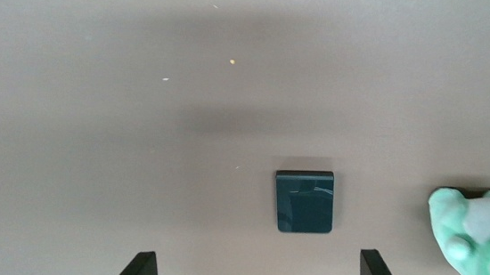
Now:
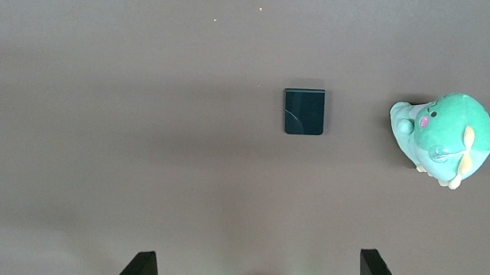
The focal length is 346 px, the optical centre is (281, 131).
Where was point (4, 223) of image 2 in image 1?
out of view
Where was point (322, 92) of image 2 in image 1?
[330, 177]
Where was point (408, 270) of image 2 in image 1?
out of view
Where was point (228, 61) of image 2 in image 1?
[191, 135]
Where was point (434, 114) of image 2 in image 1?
out of view
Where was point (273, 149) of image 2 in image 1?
[264, 244]
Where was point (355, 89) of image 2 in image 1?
[377, 170]
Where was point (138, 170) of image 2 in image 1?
[88, 267]
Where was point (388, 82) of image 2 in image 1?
[428, 160]
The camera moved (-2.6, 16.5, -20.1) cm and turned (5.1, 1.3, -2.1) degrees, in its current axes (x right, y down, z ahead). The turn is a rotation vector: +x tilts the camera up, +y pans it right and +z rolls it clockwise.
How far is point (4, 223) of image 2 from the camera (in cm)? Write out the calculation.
Same point in image 1: out of view, so can't triangulate
Estimated depth: about 76.6 cm
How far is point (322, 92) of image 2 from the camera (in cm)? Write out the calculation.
Same point in image 1: (330, 177)
Lens distortion: small
Corrected for the turn = (330, 177) rotated by (-5.1, -1.3, 2.1) degrees = (320, 210)
Parallax in y = 210 - 92 = 118 px
Pixels from centre = 210 - 131 = 79 px
Depth = (focal length * move down - pixels from centre * move ahead) / parallax = (346 * 16.5 - 79 * (-20.1)) / 118 = (5709 - (-1587.9)) / 118 = 7296.9 / 118 = 61.8 cm
